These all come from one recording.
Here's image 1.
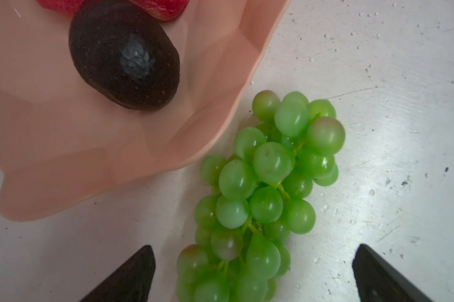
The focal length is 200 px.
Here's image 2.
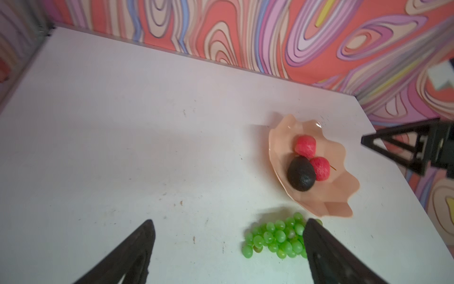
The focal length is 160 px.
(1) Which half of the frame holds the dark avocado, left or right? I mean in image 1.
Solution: left
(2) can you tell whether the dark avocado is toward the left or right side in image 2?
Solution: right
